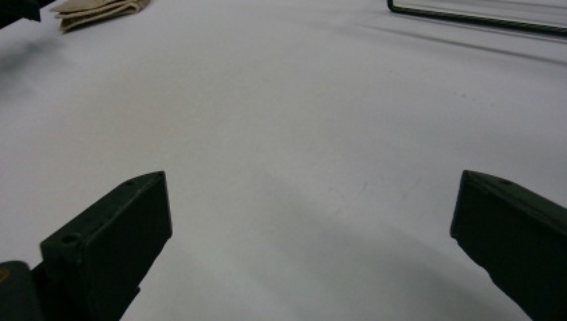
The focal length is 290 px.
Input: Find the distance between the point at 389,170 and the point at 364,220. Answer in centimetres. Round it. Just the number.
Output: 3
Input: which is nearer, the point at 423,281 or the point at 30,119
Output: point at 423,281
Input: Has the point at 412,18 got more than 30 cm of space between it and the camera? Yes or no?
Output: No.
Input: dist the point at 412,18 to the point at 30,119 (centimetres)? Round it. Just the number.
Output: 34
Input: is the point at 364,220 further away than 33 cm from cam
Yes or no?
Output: No.
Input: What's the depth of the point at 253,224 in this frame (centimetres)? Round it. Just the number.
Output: 15
